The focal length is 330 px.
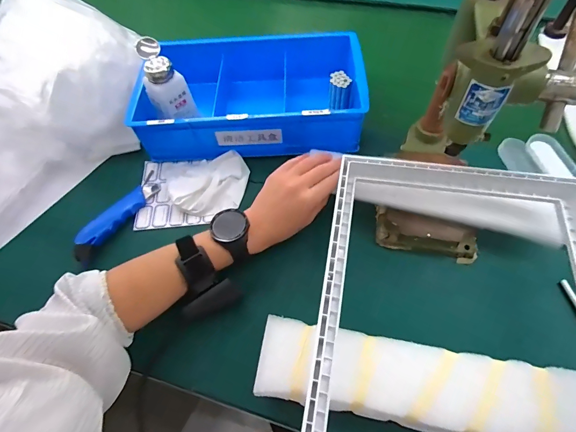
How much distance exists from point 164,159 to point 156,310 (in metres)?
0.26

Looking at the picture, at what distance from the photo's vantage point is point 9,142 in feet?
1.67

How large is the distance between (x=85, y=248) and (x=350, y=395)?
0.39 meters

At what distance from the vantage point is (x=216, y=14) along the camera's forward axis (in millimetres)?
1345

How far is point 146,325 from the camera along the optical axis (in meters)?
0.39

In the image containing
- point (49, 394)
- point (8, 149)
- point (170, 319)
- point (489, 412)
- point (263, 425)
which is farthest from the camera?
point (8, 149)

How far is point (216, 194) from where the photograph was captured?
0.51 meters

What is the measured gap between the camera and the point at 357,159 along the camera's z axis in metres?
0.42

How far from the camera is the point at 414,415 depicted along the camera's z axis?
1.079 feet

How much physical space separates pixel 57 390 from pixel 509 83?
1.471 ft

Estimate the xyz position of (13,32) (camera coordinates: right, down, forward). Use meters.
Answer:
(-0.397, -0.266, 0.484)

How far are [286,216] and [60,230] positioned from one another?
1.353 feet

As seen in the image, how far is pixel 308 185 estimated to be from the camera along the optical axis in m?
0.42

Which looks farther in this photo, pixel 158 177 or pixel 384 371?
pixel 158 177

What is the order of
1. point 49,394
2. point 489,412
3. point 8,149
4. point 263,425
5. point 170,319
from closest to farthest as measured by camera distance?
point 49,394 < point 489,412 < point 170,319 < point 263,425 < point 8,149

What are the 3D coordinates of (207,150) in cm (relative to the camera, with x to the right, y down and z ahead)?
(-12.8, -10.4, 53.3)

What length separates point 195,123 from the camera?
1.581 feet

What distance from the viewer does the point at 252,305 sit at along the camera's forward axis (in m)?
0.43

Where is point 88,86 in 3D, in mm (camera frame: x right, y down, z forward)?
(-277, -180, 463)

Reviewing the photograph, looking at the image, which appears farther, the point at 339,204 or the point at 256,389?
the point at 339,204

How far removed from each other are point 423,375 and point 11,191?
63.9 centimetres

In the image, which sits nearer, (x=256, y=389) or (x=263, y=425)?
(x=256, y=389)

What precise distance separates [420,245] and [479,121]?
17.8 cm
